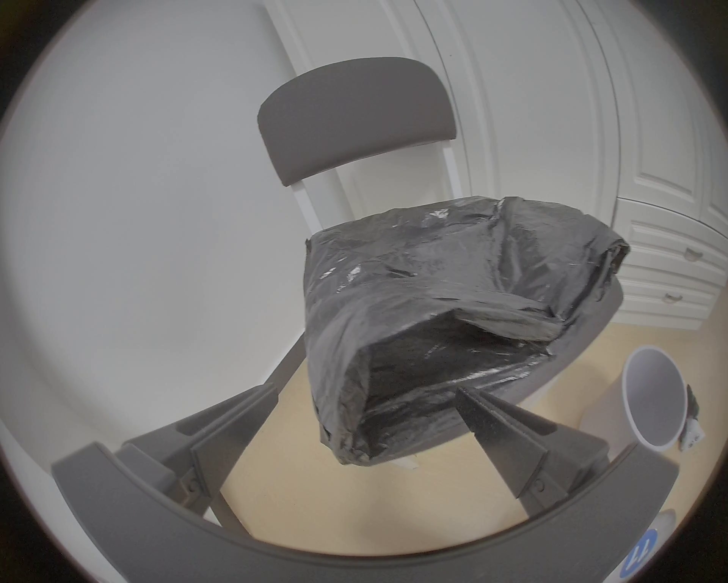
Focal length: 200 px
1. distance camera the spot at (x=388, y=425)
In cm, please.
12.3 cm
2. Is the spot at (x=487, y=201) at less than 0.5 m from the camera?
yes
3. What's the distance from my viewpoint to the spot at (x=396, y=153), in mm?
466 mm
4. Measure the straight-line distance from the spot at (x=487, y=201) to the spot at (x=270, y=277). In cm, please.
68.6 cm
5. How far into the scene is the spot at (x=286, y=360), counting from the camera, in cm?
74.1 cm
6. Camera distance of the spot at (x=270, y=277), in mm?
671 mm
